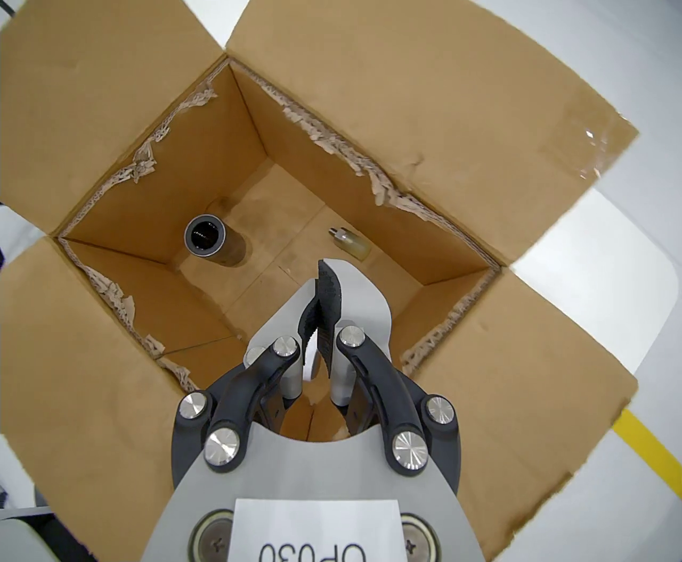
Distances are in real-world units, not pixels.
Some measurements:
Point column 91, row 193 and point column 525, row 348 sit about 374 millimetres from each other.
Between point column 525, row 348 and point column 204, row 145, the nearer to the camera turns out to be point column 525, row 348.
The estimated depth of point column 589, row 263 from the camera is 323 millimetres.
In this image, the depth of point column 544, row 382 is roughly 164 millimetres.
The estimated depth of point column 352, row 247 from the camera is 337 millimetres.
Measured from the camera, point column 91, row 193 is 225 millimetres away.
The camera is separated from point column 305, row 449 by 61 millimetres.
From point column 305, row 449 to point column 352, row 247 it is 291 millimetres.
